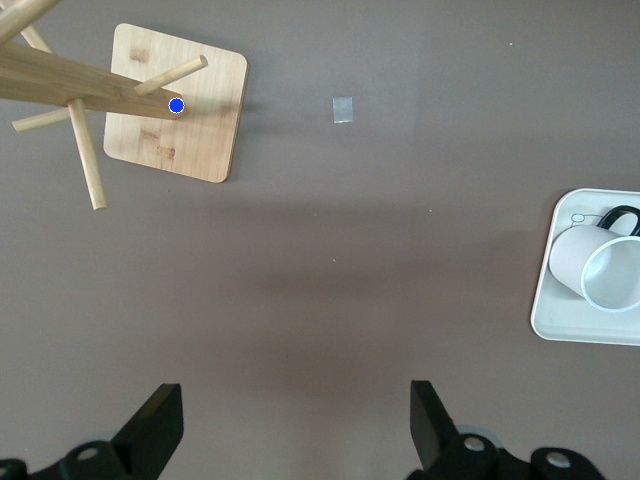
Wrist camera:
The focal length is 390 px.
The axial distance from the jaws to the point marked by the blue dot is 0.304 m.
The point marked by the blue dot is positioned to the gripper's left.
